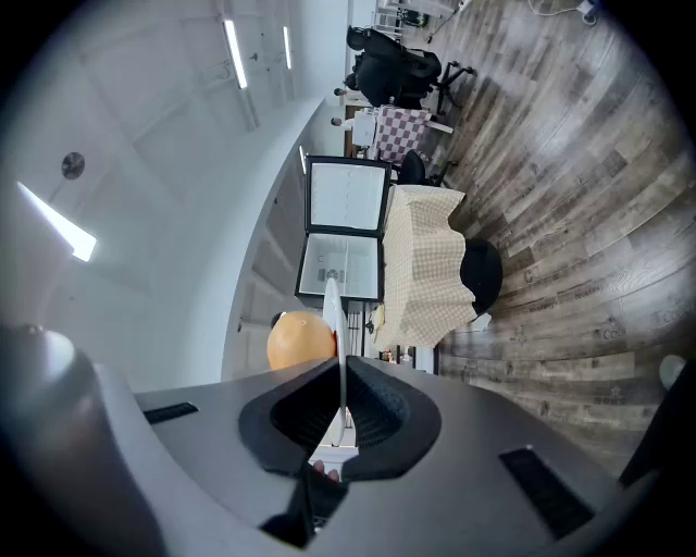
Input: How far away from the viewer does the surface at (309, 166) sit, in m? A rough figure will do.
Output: The camera is 0.79 m from the surface at (309, 166).
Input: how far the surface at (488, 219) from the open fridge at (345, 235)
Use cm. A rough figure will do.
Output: Best guess: 103 cm.
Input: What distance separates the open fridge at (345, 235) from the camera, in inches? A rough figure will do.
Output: Maybe 39 in.
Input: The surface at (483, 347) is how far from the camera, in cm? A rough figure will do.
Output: The depth is 88 cm.
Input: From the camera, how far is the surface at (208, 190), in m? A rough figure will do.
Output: The depth is 2.15 m.
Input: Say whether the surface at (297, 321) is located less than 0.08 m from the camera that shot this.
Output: No.
